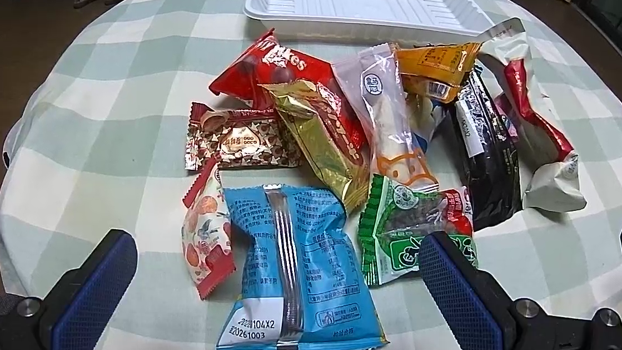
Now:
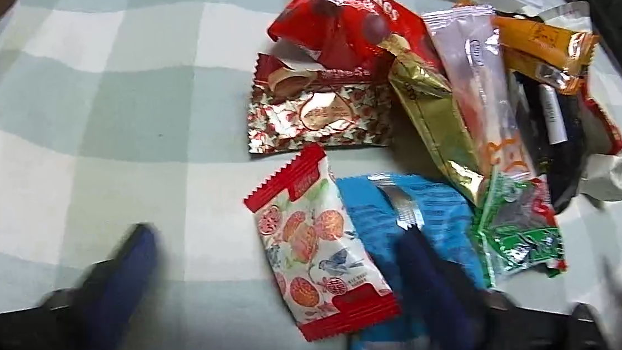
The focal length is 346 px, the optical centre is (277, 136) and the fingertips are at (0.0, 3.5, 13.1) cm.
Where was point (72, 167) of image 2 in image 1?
[75, 178]
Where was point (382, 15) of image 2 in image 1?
[289, 66]
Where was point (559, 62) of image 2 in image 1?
[444, 76]
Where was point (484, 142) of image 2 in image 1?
[377, 157]
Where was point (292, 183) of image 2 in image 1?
[200, 184]
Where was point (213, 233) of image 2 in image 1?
[154, 221]
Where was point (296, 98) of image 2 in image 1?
[219, 132]
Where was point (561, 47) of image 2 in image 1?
[447, 62]
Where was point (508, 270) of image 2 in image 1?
[397, 270]
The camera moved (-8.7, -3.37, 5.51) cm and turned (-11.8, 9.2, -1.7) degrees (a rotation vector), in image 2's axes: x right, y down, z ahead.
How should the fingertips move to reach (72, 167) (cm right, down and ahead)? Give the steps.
In image 1: (75, 178)
Lens distortion: too large to triangulate
Estimated depth: about 14.4 cm
Right of the camera: about -9.8 cm
Down from the camera: about 1.5 cm
Offset = (right, down, depth) - fingertips = (-9.8, 1.5, 14.4) - (0.0, 3.5, 13.1) = (-9.8, -2.0, 1.3) cm
Between the fingers? no
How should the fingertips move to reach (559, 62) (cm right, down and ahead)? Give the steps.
In image 1: (444, 76)
Lens distortion: too large to triangulate
Estimated depth: about 14.5 cm
Right of the camera: about 16.1 cm
Down from the camera: about -4.2 cm
Offset = (right, down, depth) - fingertips = (16.1, -4.2, 14.5) - (0.0, 3.5, 13.1) = (16.1, -7.7, 1.4) cm
Between the fingers? no
